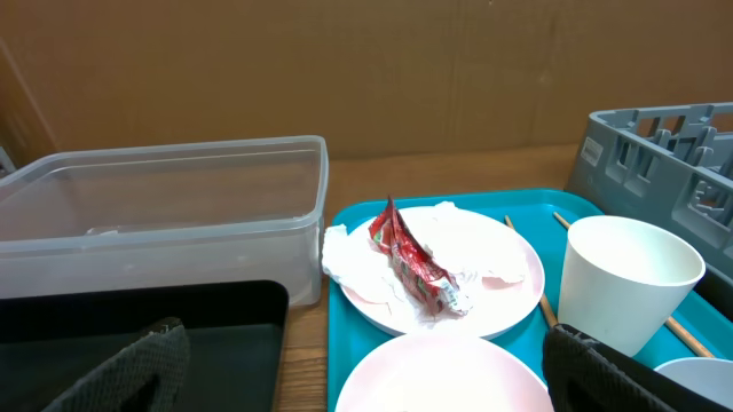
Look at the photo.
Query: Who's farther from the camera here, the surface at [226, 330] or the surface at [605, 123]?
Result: That's the surface at [605, 123].
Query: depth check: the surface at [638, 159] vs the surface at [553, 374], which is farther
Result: My answer is the surface at [638, 159].
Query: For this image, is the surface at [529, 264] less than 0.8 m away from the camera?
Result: Yes
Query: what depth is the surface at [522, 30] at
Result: Maybe 0.533 m.
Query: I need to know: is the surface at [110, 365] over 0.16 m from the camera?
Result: No
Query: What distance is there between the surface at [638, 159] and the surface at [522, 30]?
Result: roughly 0.267 m
